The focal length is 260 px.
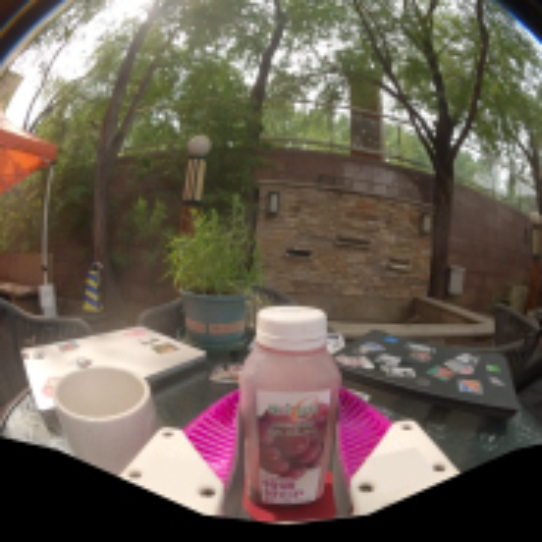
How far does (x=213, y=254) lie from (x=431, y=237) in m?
3.599

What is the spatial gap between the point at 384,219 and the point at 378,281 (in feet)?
2.697

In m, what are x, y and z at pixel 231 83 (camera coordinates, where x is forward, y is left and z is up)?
(2.598, 0.548, 2.405)

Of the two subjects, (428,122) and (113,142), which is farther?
(428,122)

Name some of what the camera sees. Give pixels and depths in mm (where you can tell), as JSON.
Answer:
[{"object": "bottle", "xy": [293, 410]}, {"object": "cup", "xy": [101, 410], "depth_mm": 163}]

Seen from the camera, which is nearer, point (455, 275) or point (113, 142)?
point (113, 142)

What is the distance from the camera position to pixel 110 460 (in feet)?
0.359

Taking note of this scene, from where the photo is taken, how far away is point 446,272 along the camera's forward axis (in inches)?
127.48

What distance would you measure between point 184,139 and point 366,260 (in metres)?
2.709

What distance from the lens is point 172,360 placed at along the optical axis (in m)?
0.374

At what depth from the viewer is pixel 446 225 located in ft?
10.067

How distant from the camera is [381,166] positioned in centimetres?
311.8

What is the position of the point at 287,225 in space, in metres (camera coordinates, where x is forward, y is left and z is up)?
(3.053, -0.188, 0.550)

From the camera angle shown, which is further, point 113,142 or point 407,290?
point 407,290

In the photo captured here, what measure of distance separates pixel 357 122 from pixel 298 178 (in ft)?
4.262

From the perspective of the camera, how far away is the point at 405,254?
10.300 feet

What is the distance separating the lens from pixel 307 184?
3.020 m

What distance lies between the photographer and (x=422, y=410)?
0.881 feet
